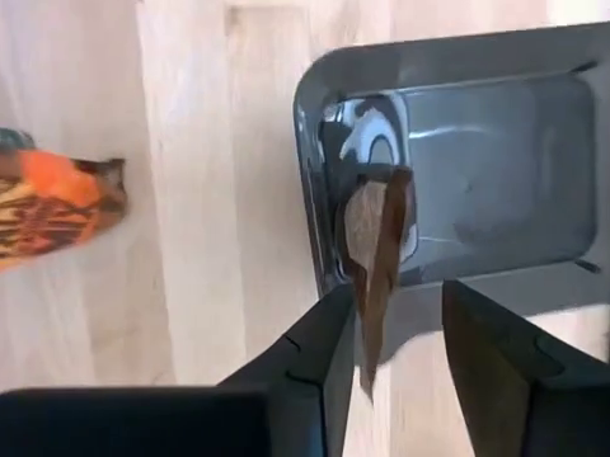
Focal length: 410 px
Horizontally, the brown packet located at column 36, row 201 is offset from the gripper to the left.
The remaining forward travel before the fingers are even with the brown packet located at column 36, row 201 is 65 mm.
